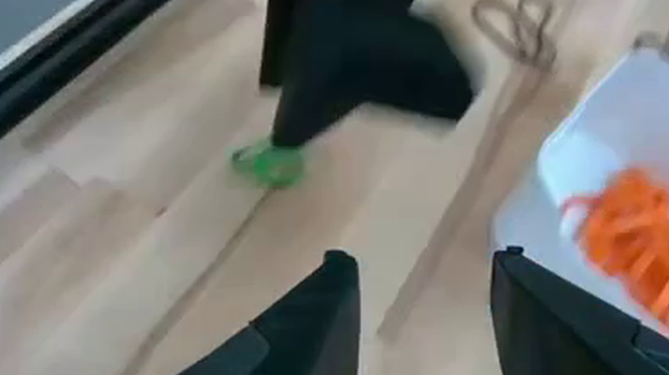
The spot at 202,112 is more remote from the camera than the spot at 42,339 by 7 cm.
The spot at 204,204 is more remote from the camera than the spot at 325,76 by 16 cm.
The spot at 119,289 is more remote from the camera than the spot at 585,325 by 23 cm.
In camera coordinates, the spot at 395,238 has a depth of 34 cm.
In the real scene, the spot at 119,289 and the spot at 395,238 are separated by 15 cm, point to point.
